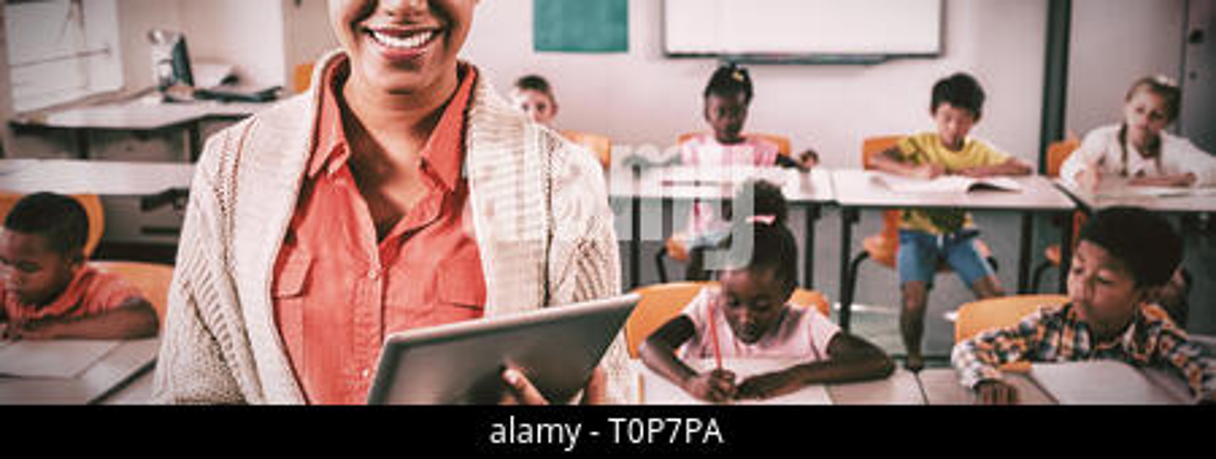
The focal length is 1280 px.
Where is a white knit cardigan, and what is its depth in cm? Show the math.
Pixel: (258, 211)
Edges: (171, 287), (603, 201)
Apparent size = √((603 - 171)² + (287 - 201)²) = 440 px
Real size ≈ 50.4 cm
Depth = focal length × real size / apparent size = 1280 × 50.4 / 440 = 146.6 cm
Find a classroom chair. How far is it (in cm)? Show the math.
Pixel: (679, 301)
Edges: (630, 314), (820, 292)
Apparent size = √((820 - 630)² + (314 - 292)²) = 191 px
Real size ≈ 30.2 cm
Depth = focal length × real size / apparent size = 1280 × 30.2 / 191 = 202.4 cm
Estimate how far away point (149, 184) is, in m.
1.95
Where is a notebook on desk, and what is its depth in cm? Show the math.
Pixel: (1101, 384)
Edges: (1030, 373), (1182, 400)
Apparent size = √((1182 - 1030)² + (400 - 373)²) = 154 px
Real size ≈ 20.7 cm
Depth = focal length × real size / apparent size = 1280 × 20.7 / 154 = 172.1 cm
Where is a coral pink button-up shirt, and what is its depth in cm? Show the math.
Pixel: (368, 268)
Edges: (320, 400), (463, 66)
Apparent size = √((463 - 320)² + (400 - 66)²) = 363 px
Real size ≈ 40.8 cm
Depth = focal length × real size / apparent size = 1280 × 40.8 / 363 = 143.9 cm
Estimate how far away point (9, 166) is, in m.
1.83
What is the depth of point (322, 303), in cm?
143.6
